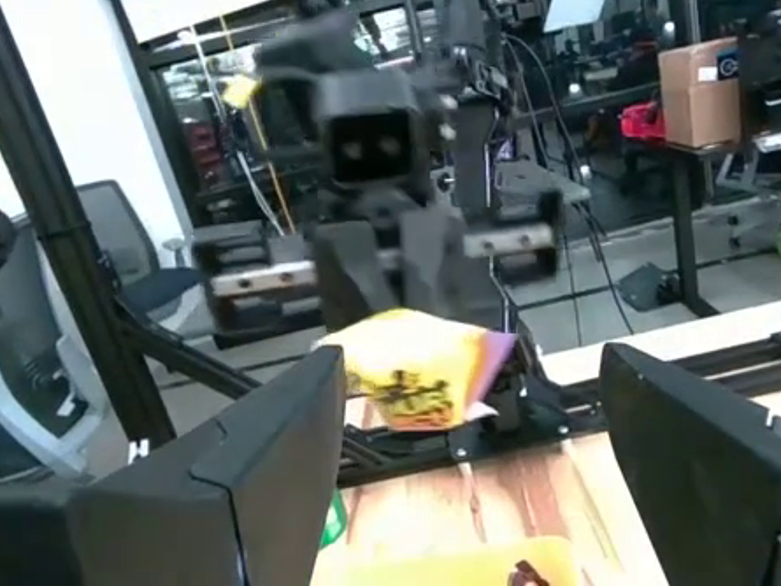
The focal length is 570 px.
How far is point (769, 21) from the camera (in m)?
1.86
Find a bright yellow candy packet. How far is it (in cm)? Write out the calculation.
Location: (425, 360)
Opposite edges: (396, 429), (423, 313)
Apparent span = √((423 − 396)² + (429 − 313)²) = 119 px
Actual span ≈ 4.2 cm
Depth = focal length × actual span ÷ apparent span = 570 × 4.2 ÷ 119 = 20.1 cm
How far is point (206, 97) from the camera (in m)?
3.41
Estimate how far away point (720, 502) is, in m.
0.07
